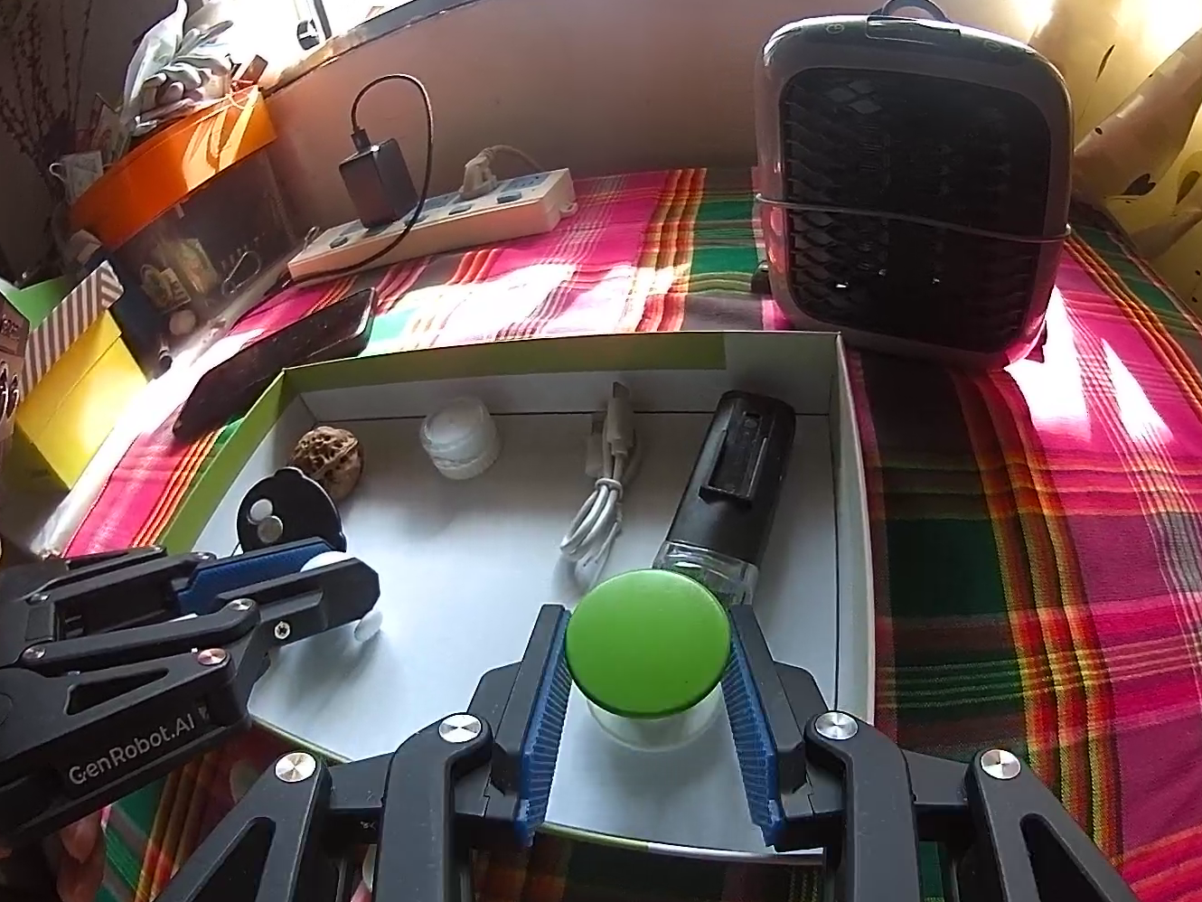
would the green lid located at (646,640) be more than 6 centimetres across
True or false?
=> False
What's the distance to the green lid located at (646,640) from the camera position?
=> Along the camera's viewing axis, the green lid located at (646,640) is 105 millimetres out.
